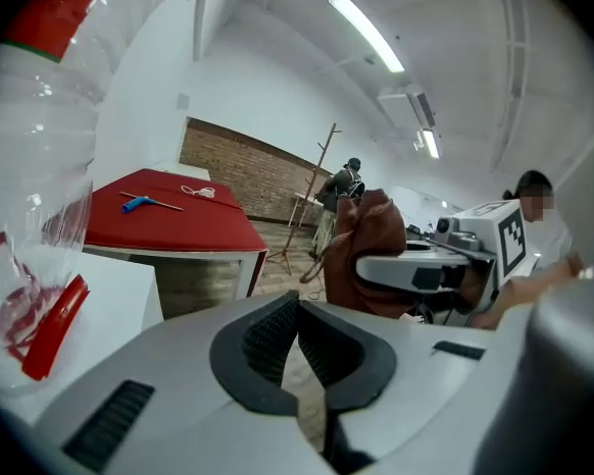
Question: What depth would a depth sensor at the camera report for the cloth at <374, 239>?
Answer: About 0.12 meters from the camera.

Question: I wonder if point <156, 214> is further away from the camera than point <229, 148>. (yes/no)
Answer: no

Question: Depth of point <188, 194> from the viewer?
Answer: About 0.78 meters from the camera.

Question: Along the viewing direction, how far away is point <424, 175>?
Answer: 3.22 meters.

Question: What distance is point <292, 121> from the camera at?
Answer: Estimated at 2.16 meters.

